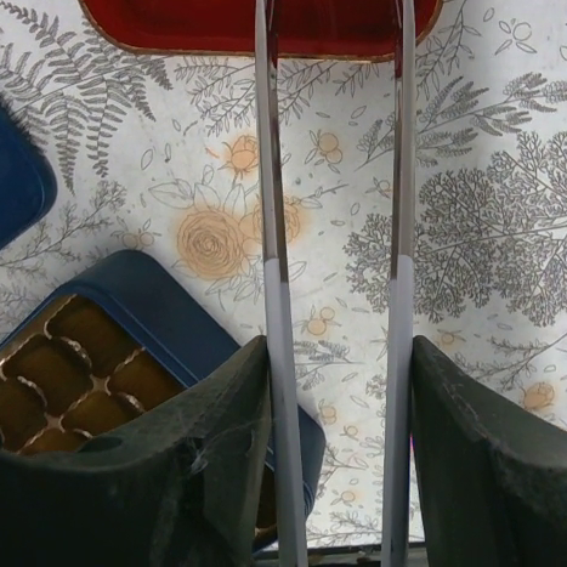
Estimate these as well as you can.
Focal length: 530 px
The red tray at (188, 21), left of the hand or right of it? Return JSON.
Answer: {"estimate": "left"}
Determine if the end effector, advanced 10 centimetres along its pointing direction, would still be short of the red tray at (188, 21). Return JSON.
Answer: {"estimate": true}
